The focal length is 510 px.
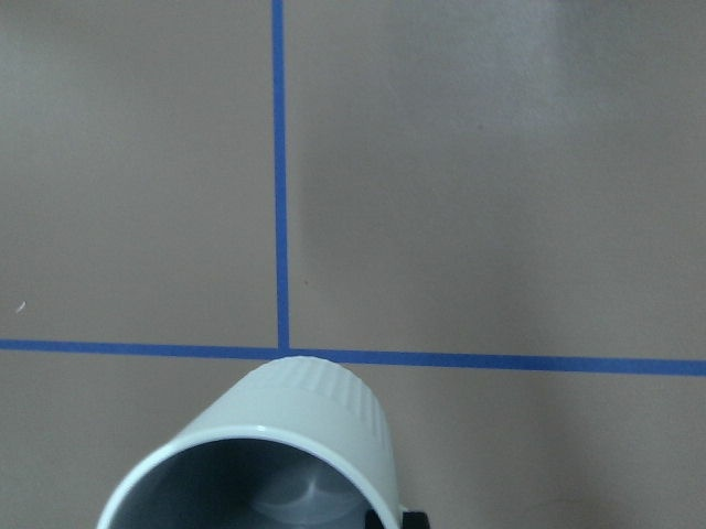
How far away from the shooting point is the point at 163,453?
0.460ft

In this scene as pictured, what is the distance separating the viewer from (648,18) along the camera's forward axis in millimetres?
340

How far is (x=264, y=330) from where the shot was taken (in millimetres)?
411

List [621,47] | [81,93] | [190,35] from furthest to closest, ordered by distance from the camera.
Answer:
[81,93] > [190,35] > [621,47]

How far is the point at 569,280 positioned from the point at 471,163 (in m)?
0.108

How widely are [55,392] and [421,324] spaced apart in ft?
1.121

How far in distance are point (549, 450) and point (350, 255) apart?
0.665 feet

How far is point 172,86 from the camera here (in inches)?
16.60

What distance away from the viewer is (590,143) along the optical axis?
35.0 centimetres

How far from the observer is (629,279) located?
349 millimetres

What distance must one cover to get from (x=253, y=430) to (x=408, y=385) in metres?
0.262

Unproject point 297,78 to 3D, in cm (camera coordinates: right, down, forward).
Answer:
(-4.4, -14.3, 39.5)

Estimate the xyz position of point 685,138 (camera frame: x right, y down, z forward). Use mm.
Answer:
(220, -83, 337)

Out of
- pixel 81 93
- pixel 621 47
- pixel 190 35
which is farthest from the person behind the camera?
pixel 81 93

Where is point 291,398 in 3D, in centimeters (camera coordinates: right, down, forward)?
(-2.0, 4.2, 15.9)

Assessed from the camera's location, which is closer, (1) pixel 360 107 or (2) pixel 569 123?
(2) pixel 569 123

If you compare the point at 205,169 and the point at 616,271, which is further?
the point at 205,169

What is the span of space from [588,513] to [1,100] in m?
0.597

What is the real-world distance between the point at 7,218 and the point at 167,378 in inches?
8.40

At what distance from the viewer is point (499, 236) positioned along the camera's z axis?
36.6 centimetres

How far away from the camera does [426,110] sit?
37.4cm

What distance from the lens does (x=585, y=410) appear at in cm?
36.0
